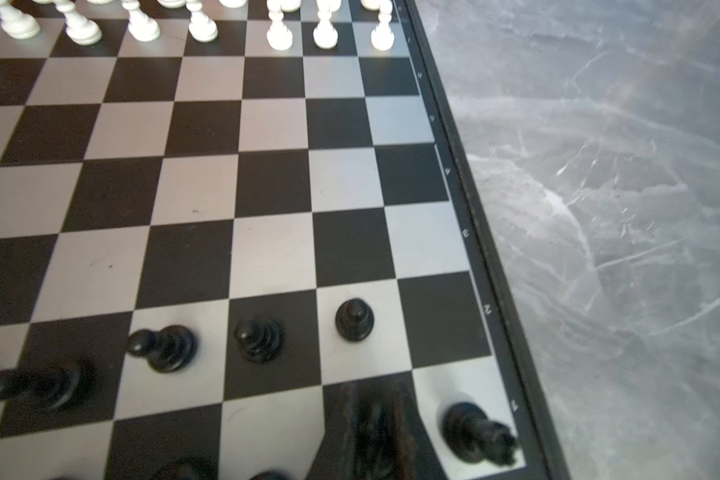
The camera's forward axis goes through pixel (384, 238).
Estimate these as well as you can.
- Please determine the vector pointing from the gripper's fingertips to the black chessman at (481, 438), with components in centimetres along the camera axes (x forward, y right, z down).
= (-0.6, 3.3, 0.7)
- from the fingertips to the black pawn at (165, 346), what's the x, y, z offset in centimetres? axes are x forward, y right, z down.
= (0.5, -7.1, -1.5)
